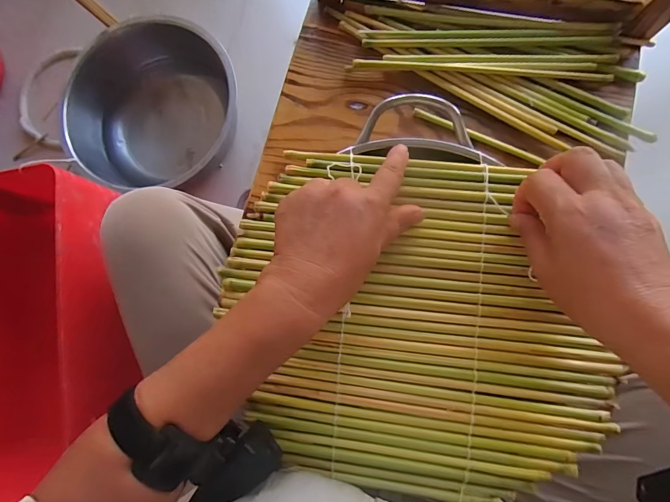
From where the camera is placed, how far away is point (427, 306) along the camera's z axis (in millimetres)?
310

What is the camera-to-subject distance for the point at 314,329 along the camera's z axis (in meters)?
0.245

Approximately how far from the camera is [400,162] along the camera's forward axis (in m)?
0.299

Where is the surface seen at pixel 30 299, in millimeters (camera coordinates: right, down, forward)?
(-439, 69, 517)

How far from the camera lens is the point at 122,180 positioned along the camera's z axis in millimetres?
793

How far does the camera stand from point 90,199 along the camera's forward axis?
416 millimetres

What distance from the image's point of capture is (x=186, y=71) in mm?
812

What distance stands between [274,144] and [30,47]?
1.106m

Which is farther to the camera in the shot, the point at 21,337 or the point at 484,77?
the point at 21,337

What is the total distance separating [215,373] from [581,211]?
242 mm

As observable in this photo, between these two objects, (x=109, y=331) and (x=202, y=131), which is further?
(x=202, y=131)

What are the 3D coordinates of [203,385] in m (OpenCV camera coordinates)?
(-0.082, 0.083, 0.230)

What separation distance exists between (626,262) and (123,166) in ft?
2.988

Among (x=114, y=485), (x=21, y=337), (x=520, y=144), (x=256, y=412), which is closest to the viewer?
(x=114, y=485)

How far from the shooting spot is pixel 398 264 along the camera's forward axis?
0.316m

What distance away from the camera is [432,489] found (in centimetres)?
28.7

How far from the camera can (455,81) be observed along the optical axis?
40.1cm

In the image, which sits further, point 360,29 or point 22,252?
point 22,252

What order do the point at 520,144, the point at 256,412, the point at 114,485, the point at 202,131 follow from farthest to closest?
the point at 202,131 > the point at 520,144 > the point at 256,412 > the point at 114,485

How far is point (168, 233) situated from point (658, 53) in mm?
1150

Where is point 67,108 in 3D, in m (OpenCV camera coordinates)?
(-0.573, -0.305, 0.754)

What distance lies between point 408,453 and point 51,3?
4.729 feet

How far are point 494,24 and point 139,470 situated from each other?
51.0 cm
